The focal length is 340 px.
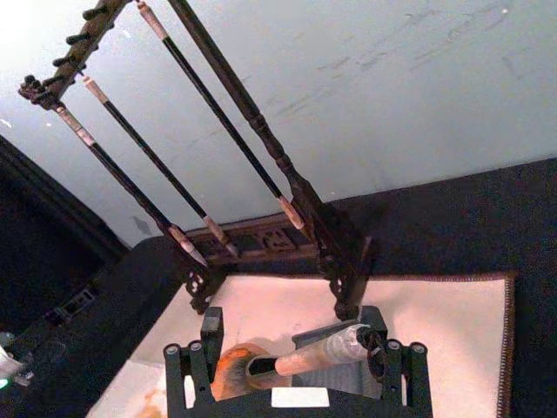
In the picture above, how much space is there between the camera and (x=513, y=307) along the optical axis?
25.0 cm

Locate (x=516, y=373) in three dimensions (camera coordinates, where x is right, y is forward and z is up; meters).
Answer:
(0.159, 0.225, -0.108)

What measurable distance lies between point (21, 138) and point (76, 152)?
217 mm

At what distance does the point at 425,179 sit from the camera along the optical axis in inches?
16.99

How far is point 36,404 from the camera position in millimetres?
598

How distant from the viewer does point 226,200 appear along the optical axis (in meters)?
0.662

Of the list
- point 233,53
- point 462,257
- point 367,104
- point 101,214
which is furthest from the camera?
point 101,214

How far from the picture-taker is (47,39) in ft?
1.897

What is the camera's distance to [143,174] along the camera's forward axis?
0.748 meters

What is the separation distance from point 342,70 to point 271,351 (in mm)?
318

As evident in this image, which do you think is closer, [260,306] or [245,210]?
[260,306]

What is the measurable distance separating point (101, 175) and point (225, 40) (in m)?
0.576

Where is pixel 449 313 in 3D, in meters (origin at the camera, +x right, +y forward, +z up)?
(0.141, 0.278, -0.086)

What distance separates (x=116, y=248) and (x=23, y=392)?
47.5cm

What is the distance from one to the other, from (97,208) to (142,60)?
2.081 ft

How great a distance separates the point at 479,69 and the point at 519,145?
3.72 inches

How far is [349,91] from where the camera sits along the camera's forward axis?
397 mm

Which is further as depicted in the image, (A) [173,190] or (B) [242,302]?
(A) [173,190]

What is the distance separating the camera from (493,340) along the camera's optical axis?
24.3 cm

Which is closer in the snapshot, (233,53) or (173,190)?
(233,53)

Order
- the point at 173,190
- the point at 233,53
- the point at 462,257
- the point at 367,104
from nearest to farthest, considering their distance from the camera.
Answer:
1. the point at 462,257
2. the point at 367,104
3. the point at 233,53
4. the point at 173,190

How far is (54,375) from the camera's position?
0.645 metres

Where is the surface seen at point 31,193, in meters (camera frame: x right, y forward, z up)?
(-0.691, 0.959, 0.044)
